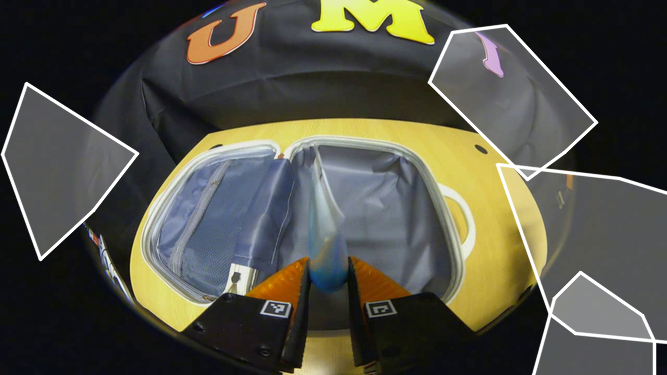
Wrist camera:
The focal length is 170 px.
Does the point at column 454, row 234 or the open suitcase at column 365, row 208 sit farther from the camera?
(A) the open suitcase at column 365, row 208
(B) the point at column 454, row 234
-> A
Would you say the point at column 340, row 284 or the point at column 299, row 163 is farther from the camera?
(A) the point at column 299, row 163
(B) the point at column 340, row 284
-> A
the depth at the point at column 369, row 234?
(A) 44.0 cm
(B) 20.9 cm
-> B
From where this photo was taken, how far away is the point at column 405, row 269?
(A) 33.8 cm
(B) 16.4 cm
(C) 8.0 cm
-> B
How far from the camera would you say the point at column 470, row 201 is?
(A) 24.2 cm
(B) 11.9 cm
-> A
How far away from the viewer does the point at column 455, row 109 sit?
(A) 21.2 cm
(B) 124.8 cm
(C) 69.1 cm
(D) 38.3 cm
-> D
